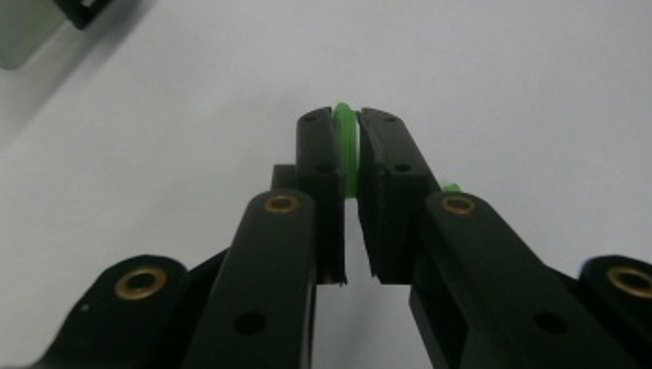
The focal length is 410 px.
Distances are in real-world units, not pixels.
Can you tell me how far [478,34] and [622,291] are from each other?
0.411 ft

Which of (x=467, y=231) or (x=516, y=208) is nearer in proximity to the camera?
(x=467, y=231)

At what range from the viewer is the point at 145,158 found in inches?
5.18

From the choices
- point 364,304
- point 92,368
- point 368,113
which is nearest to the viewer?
point 92,368

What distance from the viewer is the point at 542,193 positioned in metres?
0.149

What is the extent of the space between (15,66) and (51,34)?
15 mm

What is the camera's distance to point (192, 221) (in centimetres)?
12.9

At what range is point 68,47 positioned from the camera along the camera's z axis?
13.6cm

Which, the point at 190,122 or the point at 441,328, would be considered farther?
the point at 190,122

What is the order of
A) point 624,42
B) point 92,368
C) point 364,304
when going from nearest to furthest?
point 92,368
point 364,304
point 624,42

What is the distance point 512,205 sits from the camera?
14.6 centimetres

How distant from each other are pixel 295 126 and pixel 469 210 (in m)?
0.078

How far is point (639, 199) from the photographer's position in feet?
0.506

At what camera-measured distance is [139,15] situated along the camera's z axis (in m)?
0.142

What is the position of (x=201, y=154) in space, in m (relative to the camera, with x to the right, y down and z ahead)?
(-0.041, -0.010, 0.134)

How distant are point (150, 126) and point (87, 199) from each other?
0.030 m

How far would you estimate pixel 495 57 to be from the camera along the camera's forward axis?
0.159 meters

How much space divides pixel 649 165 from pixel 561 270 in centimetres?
5.9

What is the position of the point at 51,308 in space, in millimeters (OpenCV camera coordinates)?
(-81, 36, 118)

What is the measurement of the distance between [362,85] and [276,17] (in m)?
0.041

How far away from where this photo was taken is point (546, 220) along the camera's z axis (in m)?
0.147

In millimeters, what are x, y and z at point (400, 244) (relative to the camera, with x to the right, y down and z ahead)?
(16, 13, 88)

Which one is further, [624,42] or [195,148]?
[624,42]
